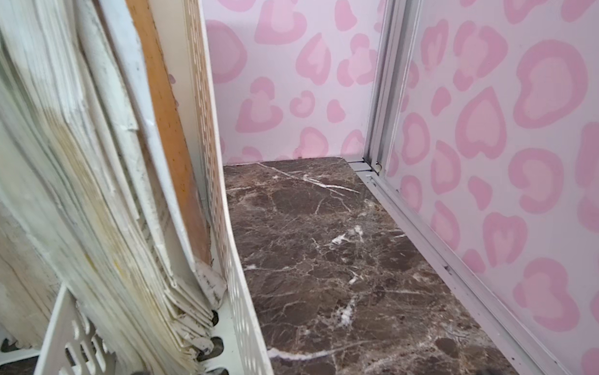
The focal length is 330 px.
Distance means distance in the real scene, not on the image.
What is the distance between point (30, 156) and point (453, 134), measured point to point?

Around 41.0 centimeters, point to point.

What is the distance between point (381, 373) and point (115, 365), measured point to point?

Around 17.1 centimeters, point to point.

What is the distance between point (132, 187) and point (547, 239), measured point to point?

Around 34.8 centimeters, point to point.

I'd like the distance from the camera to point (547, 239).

Roughly 30.0 centimeters from the viewpoint.

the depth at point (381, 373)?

Somewhere near 21.8 centimeters.

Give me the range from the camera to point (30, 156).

Roughly 12.2 centimeters.

